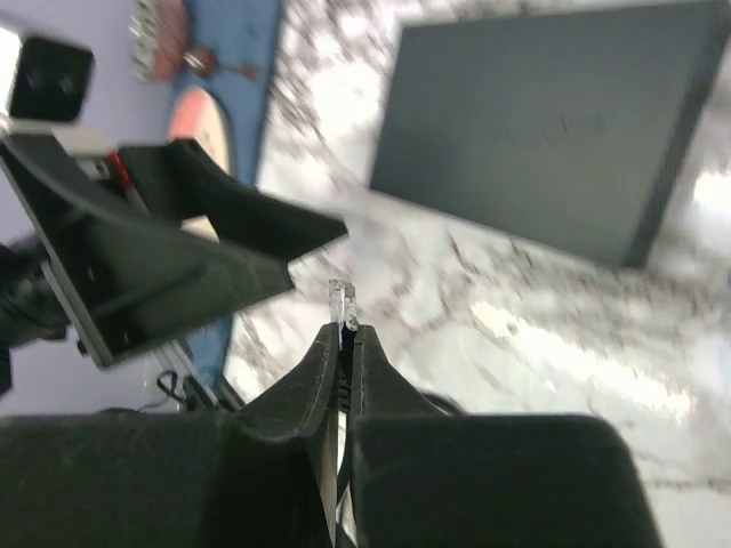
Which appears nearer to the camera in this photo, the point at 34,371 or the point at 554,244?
the point at 554,244

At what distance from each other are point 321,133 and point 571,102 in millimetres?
218

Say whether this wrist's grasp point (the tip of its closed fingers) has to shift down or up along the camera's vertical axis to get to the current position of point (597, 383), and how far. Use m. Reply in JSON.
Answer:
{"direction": "down", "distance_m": 0.028}

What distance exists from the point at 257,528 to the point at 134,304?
169 mm

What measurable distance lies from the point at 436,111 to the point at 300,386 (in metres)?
0.186

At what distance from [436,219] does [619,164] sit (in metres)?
0.115

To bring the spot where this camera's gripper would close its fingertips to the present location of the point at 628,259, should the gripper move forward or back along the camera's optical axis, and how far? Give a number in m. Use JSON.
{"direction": "forward", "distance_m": 0.021}

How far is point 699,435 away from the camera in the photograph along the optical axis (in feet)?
0.563

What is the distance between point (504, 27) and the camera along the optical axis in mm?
203

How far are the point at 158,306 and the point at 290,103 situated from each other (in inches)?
10.35

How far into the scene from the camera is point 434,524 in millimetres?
29

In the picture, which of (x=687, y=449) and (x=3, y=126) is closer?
(x=687, y=449)

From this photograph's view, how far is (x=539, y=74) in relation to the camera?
191 millimetres

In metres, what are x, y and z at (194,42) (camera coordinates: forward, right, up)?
(0.524, -0.205, 0.276)

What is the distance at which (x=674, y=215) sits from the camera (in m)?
0.176

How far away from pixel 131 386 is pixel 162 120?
44.2cm

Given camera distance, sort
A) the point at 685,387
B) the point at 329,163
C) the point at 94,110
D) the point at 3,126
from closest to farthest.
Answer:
the point at 685,387 → the point at 3,126 → the point at 329,163 → the point at 94,110

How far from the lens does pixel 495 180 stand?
21.0cm

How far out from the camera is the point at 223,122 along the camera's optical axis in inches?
18.33

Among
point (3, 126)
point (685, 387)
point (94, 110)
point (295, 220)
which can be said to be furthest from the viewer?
point (94, 110)

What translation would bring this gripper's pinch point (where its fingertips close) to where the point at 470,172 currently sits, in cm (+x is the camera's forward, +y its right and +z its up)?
(7.1, 5.6, 7.0)

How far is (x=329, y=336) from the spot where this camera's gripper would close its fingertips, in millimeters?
20

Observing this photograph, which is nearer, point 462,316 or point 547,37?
point 547,37

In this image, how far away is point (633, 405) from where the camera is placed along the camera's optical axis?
0.622 feet

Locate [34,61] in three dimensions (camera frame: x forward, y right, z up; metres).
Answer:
(0.201, -0.152, 0.098)

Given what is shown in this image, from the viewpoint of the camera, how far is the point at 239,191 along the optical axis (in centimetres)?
26.6

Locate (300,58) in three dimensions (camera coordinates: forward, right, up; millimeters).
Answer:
(378, -57, 185)
